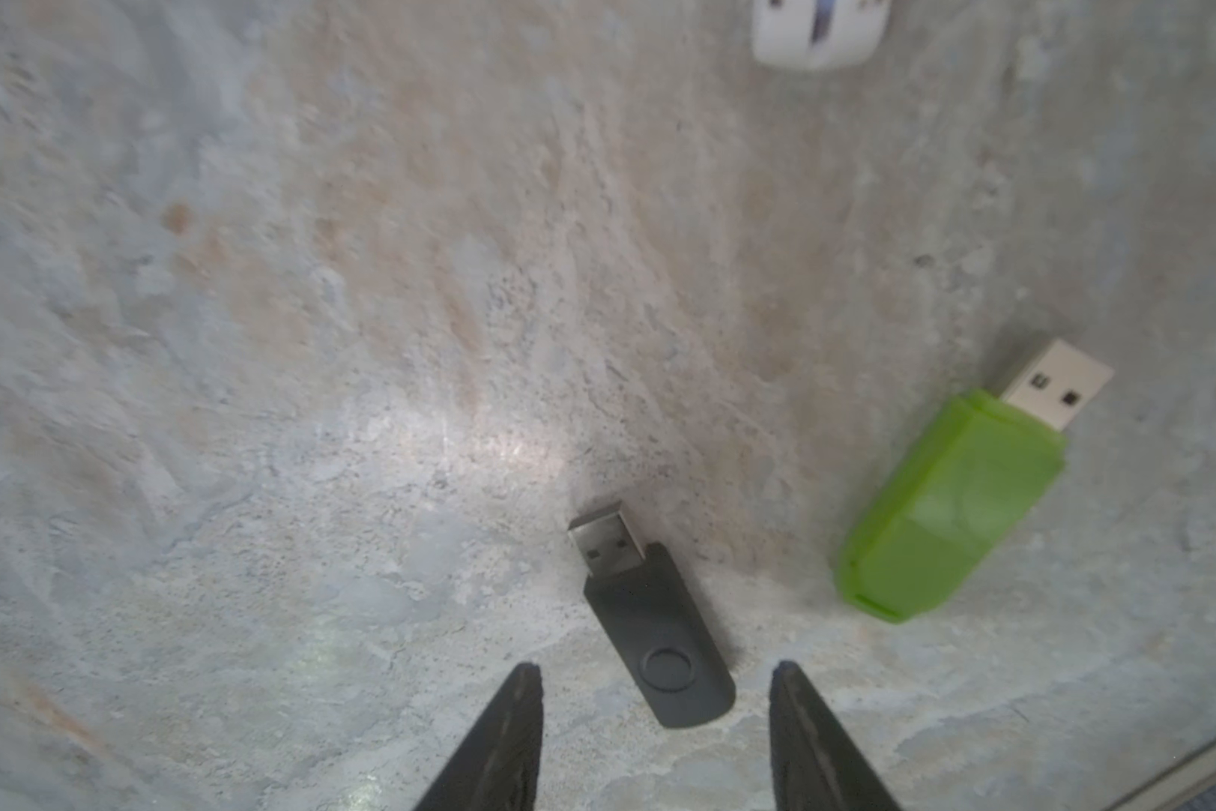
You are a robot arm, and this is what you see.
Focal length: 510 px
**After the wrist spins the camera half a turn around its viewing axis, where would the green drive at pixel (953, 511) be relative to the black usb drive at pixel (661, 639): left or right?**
left

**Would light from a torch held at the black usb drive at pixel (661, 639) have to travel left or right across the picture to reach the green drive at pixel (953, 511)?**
right

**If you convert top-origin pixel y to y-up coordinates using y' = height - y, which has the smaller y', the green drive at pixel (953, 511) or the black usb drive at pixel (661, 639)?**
the black usb drive

